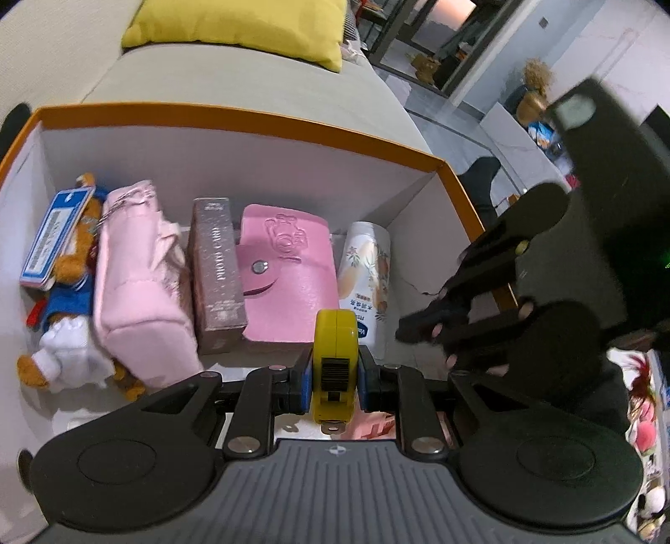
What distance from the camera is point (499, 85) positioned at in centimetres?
187.8

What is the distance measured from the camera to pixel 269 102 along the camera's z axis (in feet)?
1.20

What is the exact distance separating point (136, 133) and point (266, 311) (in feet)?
0.43

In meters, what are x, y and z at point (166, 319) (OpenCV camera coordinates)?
(-0.064, 0.012, 0.108)

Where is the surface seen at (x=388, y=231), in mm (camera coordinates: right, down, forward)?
(50, -51, 281)

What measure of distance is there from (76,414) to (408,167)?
277 millimetres

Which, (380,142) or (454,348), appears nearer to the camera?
(454,348)

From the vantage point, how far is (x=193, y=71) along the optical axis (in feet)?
1.14

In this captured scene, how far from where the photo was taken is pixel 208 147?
162mm

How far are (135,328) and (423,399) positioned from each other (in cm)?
10.0

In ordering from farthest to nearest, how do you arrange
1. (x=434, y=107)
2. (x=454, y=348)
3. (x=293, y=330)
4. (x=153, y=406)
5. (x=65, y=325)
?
(x=434, y=107) > (x=293, y=330) > (x=454, y=348) > (x=65, y=325) > (x=153, y=406)

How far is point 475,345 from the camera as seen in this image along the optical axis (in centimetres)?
14.1

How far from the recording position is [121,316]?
0.10 meters

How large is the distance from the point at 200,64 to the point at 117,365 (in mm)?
462

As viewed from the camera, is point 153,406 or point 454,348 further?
point 454,348

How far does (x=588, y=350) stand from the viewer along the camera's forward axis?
0.290 ft

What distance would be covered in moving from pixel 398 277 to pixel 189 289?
0.571 feet

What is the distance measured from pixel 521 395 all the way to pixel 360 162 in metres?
0.18

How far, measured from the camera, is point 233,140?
0.16m

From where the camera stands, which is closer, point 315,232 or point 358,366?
point 358,366

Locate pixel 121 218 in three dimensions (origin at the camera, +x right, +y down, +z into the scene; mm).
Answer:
(-99, -32, 120)

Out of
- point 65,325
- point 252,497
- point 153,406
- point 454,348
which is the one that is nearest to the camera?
point 252,497

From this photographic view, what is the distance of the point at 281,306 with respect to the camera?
19.3 cm
